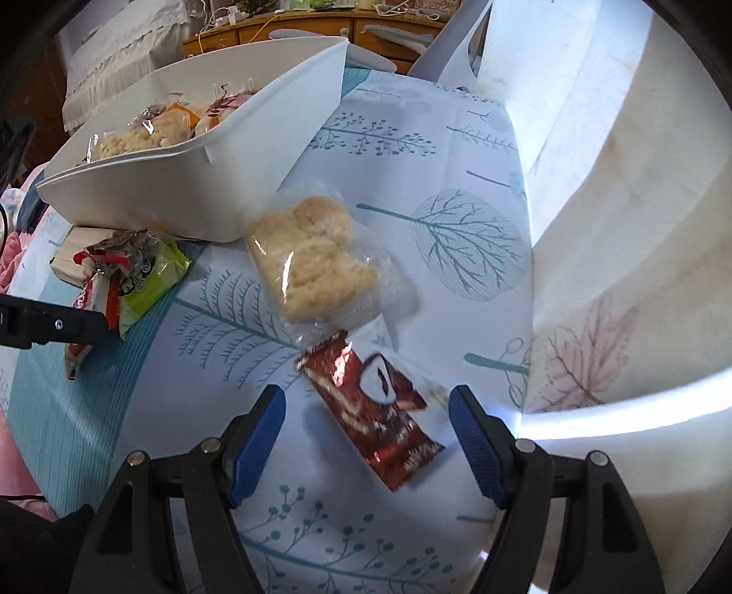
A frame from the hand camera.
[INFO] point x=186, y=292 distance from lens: 6.2 in
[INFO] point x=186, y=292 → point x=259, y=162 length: 3.8 in
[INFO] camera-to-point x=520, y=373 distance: 6.0 in
